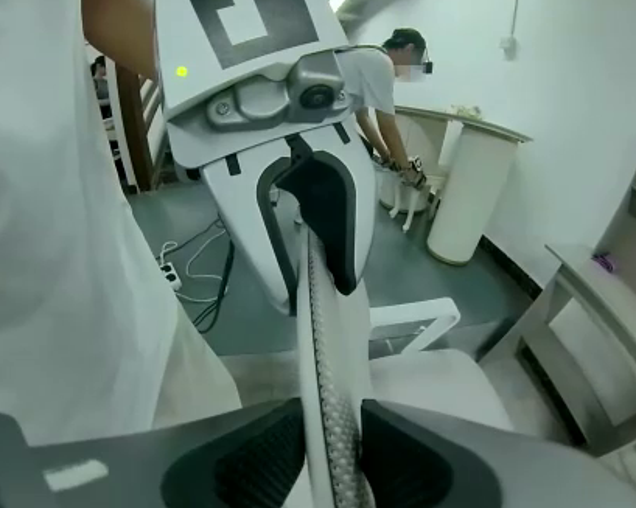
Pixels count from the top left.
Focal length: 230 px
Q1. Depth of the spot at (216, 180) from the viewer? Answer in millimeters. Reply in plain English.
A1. The estimated depth of the spot at (216, 180) from the camera is 121 mm.

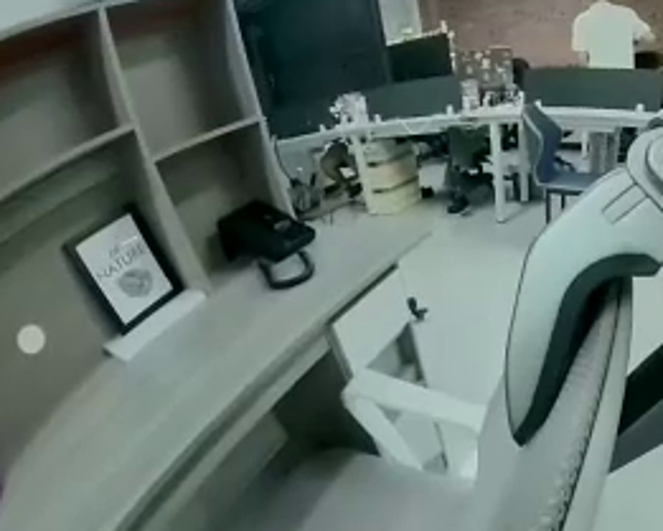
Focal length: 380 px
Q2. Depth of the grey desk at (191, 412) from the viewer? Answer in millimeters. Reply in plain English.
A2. The estimated depth of the grey desk at (191, 412) from the camera is 491 mm.

